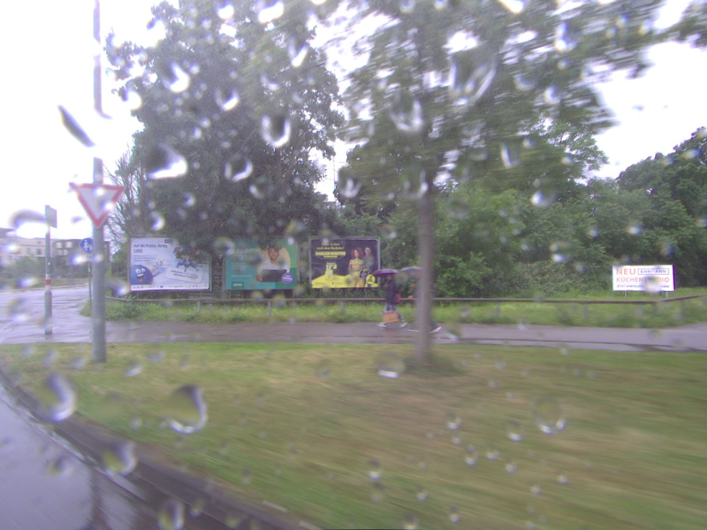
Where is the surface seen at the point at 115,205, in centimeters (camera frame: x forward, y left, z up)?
(767, 410, 100)

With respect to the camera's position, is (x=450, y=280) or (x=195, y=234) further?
(x=450, y=280)

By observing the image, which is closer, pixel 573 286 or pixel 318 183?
pixel 318 183

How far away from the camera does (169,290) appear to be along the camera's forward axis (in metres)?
21.5

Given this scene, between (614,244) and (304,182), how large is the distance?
27296mm

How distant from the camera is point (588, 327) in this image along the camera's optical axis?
1216cm

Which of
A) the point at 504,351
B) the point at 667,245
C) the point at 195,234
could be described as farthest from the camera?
the point at 667,245

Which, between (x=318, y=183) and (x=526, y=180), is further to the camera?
(x=526, y=180)

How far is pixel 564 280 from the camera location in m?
27.5

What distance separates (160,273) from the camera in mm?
21442

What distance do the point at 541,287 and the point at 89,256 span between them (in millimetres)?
22619

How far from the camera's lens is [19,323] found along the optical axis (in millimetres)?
14771

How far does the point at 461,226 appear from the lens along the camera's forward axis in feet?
72.3

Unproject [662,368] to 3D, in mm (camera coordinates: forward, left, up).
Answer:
(7118, -5223, -1682)

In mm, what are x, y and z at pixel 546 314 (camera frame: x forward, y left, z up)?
(15287, -6938, -1710)

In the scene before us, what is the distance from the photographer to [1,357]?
27.0ft

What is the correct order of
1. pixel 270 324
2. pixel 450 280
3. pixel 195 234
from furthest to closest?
1. pixel 450 280
2. pixel 195 234
3. pixel 270 324

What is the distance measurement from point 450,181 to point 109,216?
5825mm

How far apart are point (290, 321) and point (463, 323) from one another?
5.60m

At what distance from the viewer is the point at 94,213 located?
7523mm

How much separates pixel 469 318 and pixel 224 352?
25.2ft

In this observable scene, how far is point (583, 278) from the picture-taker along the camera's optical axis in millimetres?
28835

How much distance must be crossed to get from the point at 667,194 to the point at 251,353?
134 feet
